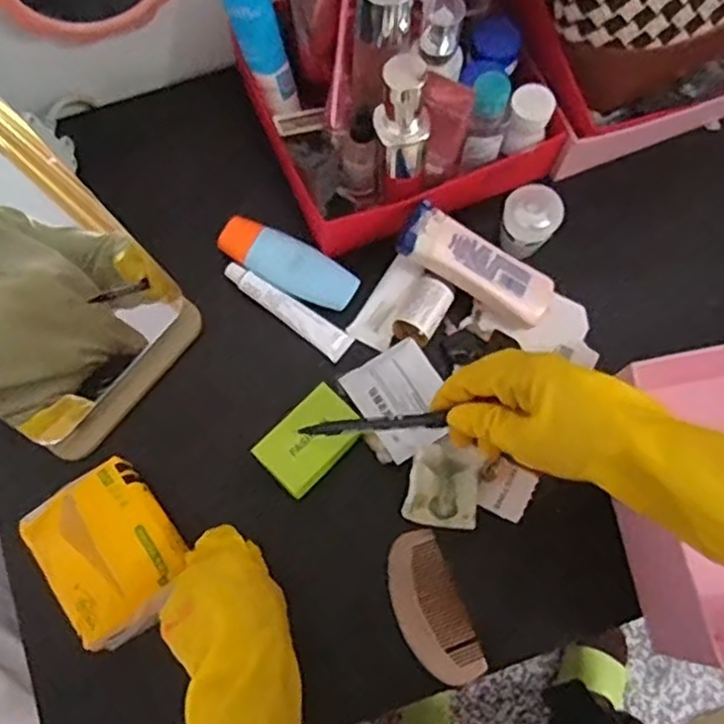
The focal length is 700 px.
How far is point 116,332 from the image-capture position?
40.62 inches

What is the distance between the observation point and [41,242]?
106.4 cm

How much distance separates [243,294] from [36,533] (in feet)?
0.838

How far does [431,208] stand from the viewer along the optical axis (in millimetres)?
581

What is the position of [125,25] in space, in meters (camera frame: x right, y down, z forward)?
(-0.196, -0.276, 0.583)

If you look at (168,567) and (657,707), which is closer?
(168,567)

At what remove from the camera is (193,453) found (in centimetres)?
57.5

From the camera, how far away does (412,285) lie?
23.51 inches

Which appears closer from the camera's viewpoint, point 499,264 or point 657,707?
point 499,264

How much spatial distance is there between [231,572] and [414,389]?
0.689ft

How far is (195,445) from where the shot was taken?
0.577 m

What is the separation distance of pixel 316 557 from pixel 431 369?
17.7 cm

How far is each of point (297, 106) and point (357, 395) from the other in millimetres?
271

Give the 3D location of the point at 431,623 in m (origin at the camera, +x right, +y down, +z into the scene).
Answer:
(0.053, 0.201, 0.530)

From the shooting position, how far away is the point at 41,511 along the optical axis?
50.5 cm

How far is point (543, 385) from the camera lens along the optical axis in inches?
15.97

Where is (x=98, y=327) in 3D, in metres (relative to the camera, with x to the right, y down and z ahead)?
(-0.384, -0.050, 1.004)

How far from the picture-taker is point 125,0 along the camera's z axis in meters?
0.692

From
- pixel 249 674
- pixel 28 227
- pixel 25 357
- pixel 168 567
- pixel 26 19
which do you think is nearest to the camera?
pixel 249 674

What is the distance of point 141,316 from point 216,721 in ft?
2.541

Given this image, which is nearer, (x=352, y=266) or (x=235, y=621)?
(x=235, y=621)

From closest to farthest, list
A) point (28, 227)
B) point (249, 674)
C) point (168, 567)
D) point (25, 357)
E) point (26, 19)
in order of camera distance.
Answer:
point (249, 674) < point (168, 567) < point (26, 19) < point (25, 357) < point (28, 227)

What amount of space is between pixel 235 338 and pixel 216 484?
0.421 ft
